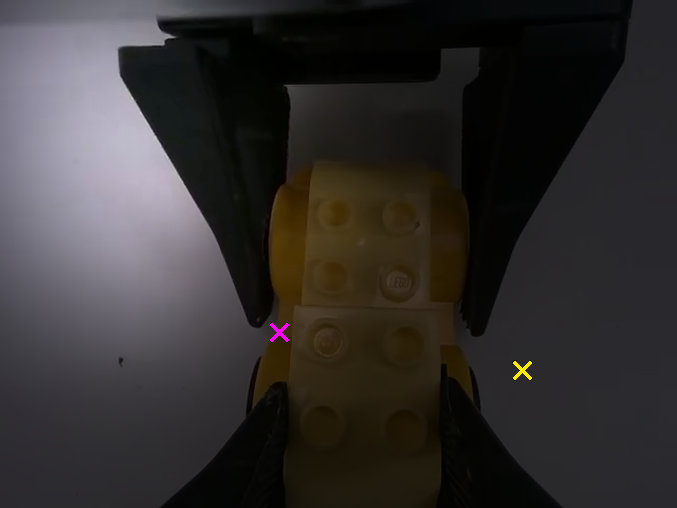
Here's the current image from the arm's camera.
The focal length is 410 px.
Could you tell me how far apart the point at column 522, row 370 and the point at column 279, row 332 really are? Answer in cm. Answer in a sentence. The distance separating the point at column 522, row 370 and the point at column 279, row 332 is roughly 7.8 cm.
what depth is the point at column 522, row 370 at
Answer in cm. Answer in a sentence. The point at column 522, row 370 has a depth from the camera of 13.0 cm.
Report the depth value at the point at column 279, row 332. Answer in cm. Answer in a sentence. The distance from the camera to the point at column 279, row 332 is 11.0 cm.
